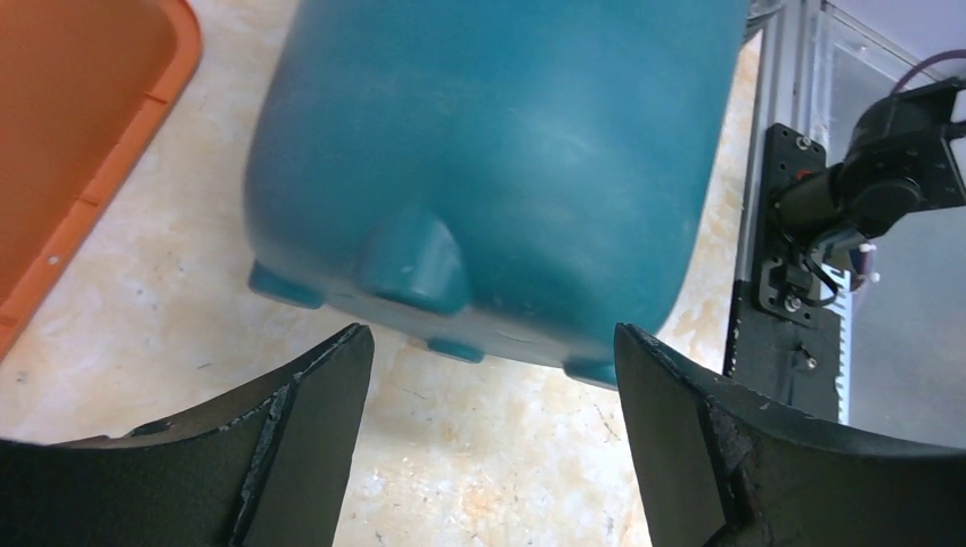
Compared with the jaws, the orange bin located at (98,57) is off to the left.
To line the gripper up with the smooth teal container located at (484,147), it needs to move 2 mm to the left.
Looking down the gripper's axis, the fingertips are behind the smooth teal container located at (484,147) by 38 mm.
